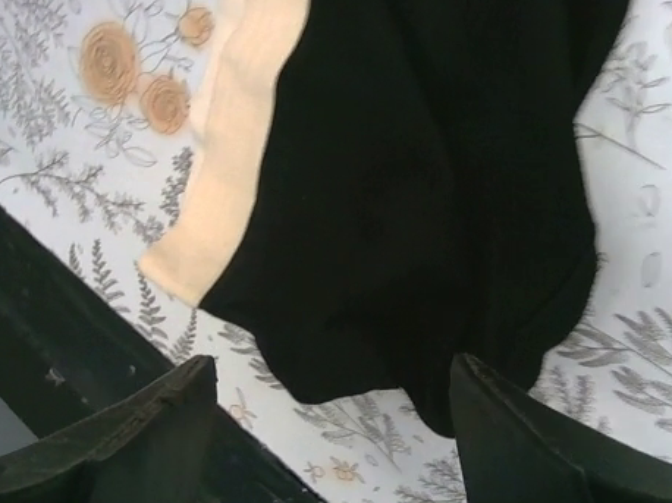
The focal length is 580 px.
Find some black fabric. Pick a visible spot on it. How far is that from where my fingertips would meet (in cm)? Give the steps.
Where the fingertips would meet: at (332, 368), depth ≈ 14.9 cm
Black fabric: at (420, 229), depth ≈ 20.8 cm
Forward = object depth - fingertip depth = 20.8 - 14.9 = 5.9 cm
Right of the fingertips ≈ 3.1 cm
Down from the fingertips ≈ -4.2 cm
Straight-line distance = sqrt(forward^2 + right^2 + down^2) = sqrt(5.9^2 + 3.1^2 + (-4.2)^2) = 7.9 cm
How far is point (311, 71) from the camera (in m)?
0.23
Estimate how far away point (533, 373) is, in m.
0.22
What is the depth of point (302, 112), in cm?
23.8
